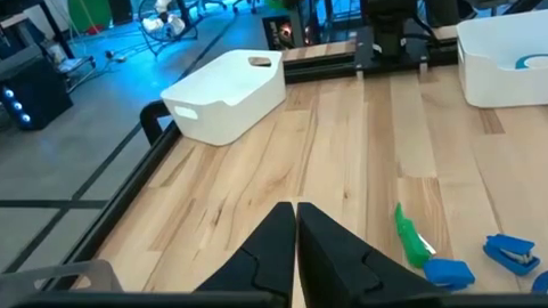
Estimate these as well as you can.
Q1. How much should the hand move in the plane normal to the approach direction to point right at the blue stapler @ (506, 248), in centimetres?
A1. Right by 19.5 centimetres / down by 12.5 centimetres

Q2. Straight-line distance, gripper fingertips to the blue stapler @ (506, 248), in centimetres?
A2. About 28.5 centimetres

